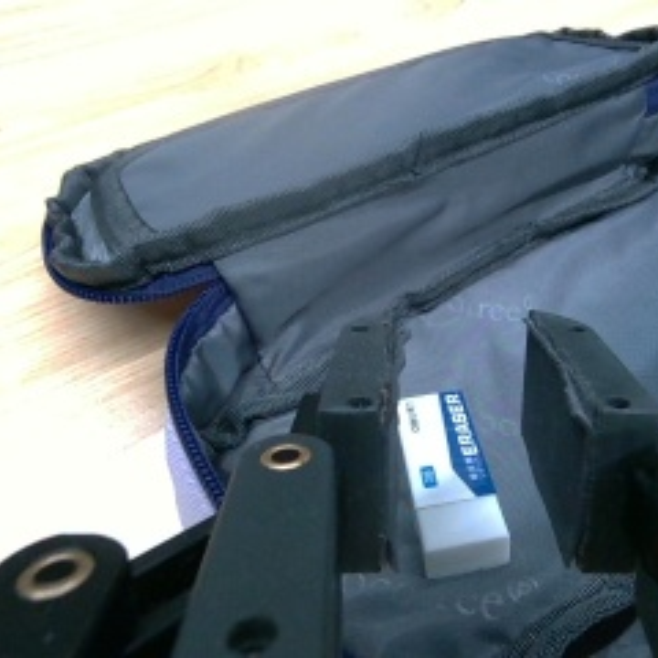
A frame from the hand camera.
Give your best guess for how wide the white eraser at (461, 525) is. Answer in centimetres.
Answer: 1.7 cm
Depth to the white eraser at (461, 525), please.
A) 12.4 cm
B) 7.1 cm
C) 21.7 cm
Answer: A
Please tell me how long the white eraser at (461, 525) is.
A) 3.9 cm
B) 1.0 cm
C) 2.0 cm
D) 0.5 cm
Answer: A
